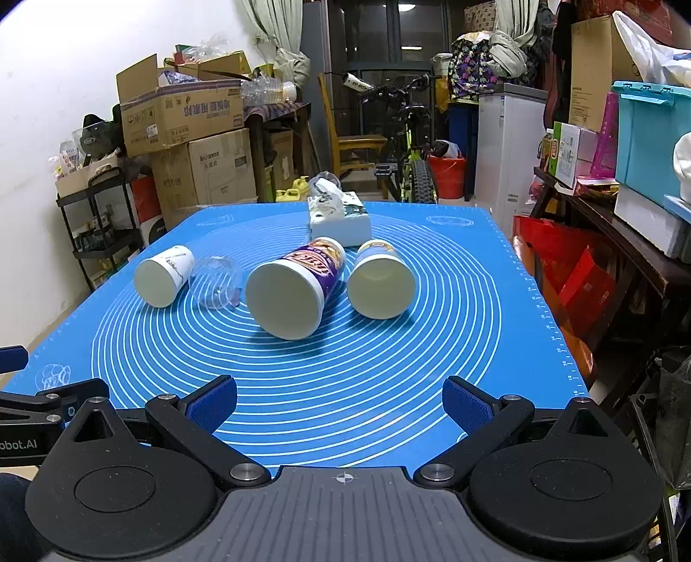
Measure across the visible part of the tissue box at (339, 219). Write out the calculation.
Physical size ≈ 8.7 cm
Edges: (309, 222), (369, 217)
Apparent size = √((369 − 309)² + (222 − 217)²) = 60 px
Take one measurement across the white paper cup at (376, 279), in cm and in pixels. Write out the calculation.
Physical size ≈ 6.7 cm
Edges: (352, 271), (415, 292)
Apparent size = √((415 − 352)² + (292 − 271)²) = 66 px
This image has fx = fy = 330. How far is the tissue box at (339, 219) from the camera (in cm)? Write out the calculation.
Depth = focal length × physical size ÷ apparent size = 330 × 8.7 ÷ 60 = 47.8 cm
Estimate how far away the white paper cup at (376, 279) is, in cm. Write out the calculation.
Depth = focal length × physical size ÷ apparent size = 330 × 6.7 ÷ 66 = 33.5 cm
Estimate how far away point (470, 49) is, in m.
1.458
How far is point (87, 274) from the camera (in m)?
1.148
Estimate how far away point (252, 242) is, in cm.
52.8
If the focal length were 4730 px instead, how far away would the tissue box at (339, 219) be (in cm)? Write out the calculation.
Depth = focal length × physical size ÷ apparent size = 4730 × 8.7 ÷ 60 = 685.9 cm
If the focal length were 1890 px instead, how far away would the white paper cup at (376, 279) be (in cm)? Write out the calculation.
Depth = focal length × physical size ÷ apparent size = 1890 × 6.7 ÷ 66 = 191.9 cm
